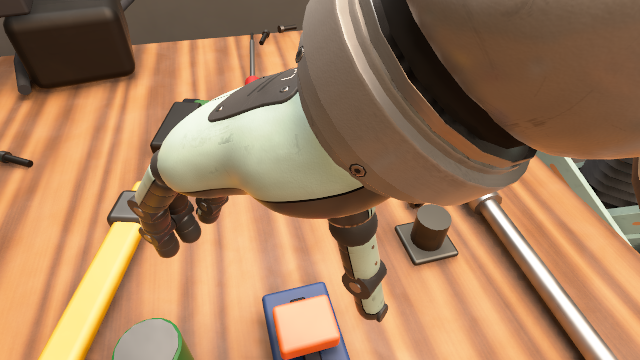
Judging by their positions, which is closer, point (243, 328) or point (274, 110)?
point (274, 110)

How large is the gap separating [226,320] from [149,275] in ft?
0.324

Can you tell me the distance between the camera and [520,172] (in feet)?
0.289

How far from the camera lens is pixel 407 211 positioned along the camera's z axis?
1.526ft

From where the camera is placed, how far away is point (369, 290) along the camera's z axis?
7.18 inches

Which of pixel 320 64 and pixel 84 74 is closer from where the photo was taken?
pixel 320 64

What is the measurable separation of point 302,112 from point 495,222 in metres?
0.393

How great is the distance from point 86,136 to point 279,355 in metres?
0.441

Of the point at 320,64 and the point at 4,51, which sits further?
the point at 4,51

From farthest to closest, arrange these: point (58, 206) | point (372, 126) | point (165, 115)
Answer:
1. point (165, 115)
2. point (58, 206)
3. point (372, 126)

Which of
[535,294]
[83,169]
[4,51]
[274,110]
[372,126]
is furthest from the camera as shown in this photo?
[4,51]

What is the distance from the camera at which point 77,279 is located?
1.265 feet

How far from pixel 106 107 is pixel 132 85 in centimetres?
7.1

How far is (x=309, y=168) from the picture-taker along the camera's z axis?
94mm

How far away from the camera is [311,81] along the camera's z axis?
83 mm

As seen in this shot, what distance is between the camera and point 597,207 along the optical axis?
0.699 meters

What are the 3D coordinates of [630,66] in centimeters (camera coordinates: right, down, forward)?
(3.5, -1.3, 4.3)

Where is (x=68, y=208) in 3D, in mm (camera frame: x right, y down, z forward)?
(-299, 34, 452)

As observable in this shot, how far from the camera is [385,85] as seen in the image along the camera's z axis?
0.069m

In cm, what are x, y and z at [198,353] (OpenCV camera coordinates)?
(-10.7, 15.3, 33.7)

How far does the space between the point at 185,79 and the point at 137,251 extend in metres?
0.368

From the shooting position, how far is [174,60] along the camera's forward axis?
72.3 centimetres

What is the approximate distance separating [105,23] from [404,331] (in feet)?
2.017
